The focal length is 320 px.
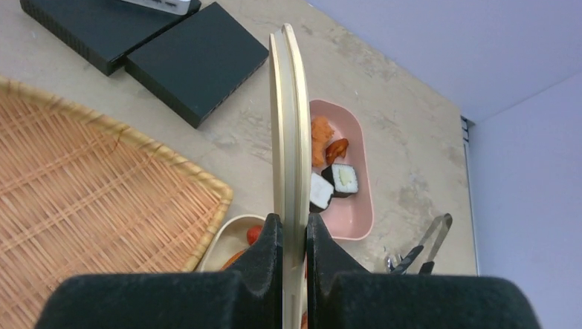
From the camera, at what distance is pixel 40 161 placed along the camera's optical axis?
0.27 meters

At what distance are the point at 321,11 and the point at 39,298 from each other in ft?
1.88

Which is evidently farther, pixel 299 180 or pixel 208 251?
pixel 208 251

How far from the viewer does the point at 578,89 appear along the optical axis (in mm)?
573

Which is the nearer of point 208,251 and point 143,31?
point 208,251

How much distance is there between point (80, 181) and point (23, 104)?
0.243 feet

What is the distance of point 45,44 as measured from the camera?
1.089ft

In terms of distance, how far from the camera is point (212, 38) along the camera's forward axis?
408mm

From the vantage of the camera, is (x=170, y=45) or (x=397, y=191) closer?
(x=170, y=45)

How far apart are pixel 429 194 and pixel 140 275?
574 millimetres

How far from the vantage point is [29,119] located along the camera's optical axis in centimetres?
26.6

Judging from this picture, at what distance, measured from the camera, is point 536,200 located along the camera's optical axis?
55.4 centimetres

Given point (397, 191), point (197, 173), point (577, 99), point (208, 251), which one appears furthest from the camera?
point (577, 99)

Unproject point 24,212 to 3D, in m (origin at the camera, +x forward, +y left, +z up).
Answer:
(0.261, 0.213, -0.039)

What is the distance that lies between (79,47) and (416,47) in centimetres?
55.1

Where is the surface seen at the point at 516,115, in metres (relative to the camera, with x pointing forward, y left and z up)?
(0.665, -0.476, 0.104)

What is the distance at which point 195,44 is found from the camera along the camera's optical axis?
15.43 inches

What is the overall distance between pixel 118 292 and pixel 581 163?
0.69m

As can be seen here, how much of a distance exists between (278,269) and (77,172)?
27.9 centimetres

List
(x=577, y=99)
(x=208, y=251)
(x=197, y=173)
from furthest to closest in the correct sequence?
(x=577, y=99)
(x=197, y=173)
(x=208, y=251)

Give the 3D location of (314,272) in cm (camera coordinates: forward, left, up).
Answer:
(8.2, -0.6, -2.8)

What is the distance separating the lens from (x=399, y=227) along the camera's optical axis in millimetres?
481

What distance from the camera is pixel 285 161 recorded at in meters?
0.11
